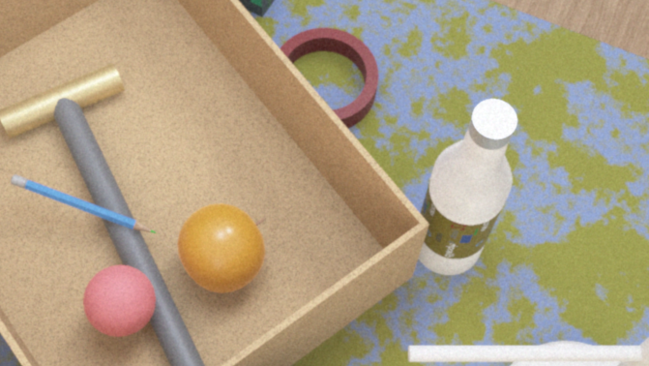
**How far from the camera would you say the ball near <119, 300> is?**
31.9 inches.

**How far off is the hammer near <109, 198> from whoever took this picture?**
35.2 inches.

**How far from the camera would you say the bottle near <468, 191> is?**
30.1 inches.

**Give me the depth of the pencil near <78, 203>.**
34.5 inches.

